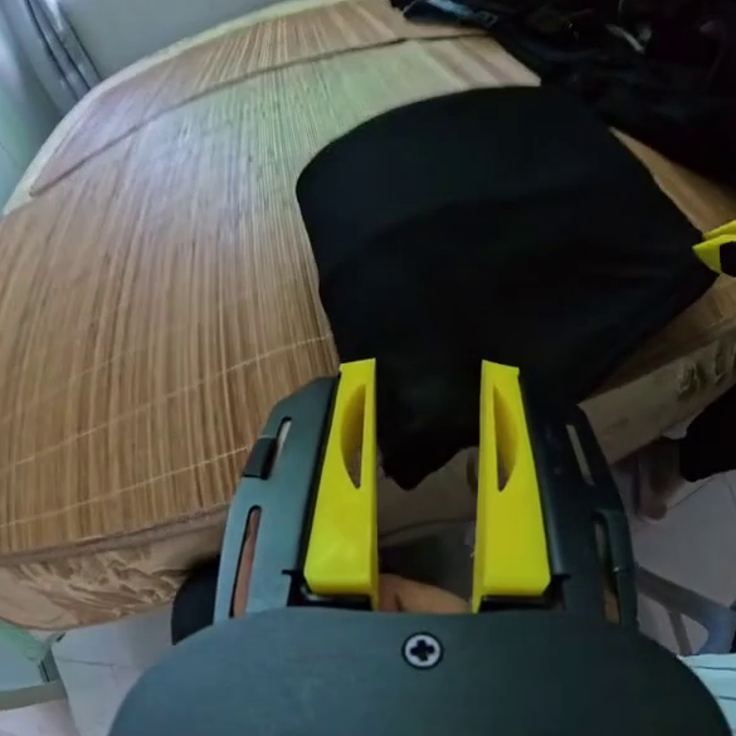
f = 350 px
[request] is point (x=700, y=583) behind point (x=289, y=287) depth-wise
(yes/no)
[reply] yes
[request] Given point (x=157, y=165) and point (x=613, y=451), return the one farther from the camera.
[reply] point (x=157, y=165)
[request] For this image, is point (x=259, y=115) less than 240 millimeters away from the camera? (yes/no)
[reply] no
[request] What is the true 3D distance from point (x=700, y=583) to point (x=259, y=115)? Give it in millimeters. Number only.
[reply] 1428
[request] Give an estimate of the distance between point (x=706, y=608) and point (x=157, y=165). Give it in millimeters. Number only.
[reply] 1084
